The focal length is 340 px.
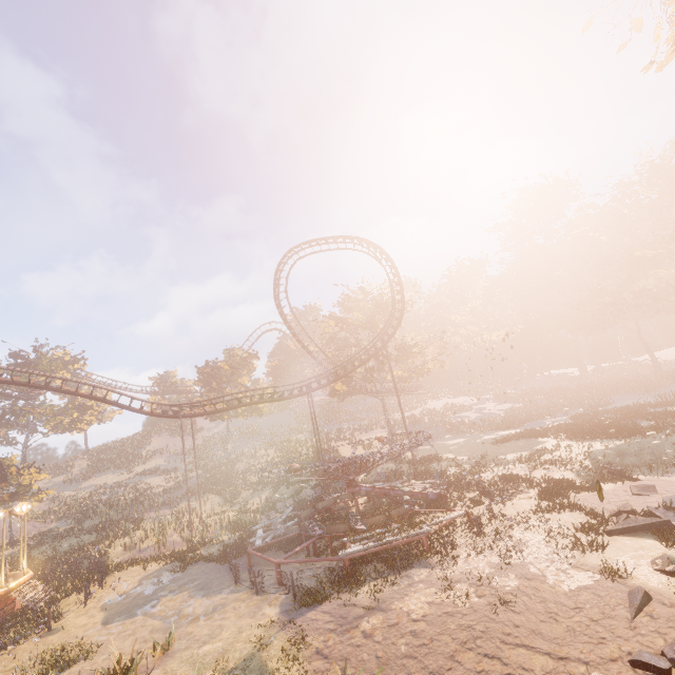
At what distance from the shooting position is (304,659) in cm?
882

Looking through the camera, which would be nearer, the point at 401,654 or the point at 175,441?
the point at 401,654

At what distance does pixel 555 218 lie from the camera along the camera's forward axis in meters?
64.0

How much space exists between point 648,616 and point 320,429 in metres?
51.2

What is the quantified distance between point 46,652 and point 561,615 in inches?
652

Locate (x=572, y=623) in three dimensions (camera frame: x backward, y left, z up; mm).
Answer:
(-8320, -5785, -7059)

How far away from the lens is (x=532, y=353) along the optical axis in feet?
220

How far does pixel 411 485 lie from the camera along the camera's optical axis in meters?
21.9

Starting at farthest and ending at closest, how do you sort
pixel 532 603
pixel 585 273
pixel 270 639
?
pixel 585 273, pixel 270 639, pixel 532 603

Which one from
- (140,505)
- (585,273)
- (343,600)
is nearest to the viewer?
(343,600)

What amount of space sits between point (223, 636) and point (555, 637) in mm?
9523

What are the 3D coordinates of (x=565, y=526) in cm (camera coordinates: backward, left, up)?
(-1312, -888, -736)

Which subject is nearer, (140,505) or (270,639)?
(270,639)

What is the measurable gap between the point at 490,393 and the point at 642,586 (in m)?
56.5

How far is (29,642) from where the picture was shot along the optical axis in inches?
523

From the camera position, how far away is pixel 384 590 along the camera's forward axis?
439 inches

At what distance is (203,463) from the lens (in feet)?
159

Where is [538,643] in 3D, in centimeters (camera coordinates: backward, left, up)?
(-784, -467, -712)

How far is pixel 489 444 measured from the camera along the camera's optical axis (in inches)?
1235

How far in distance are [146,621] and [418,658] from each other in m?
11.0

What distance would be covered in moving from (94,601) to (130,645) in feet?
22.7

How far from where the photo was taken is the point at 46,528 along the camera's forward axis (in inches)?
1277

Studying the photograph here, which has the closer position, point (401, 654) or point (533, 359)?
point (401, 654)
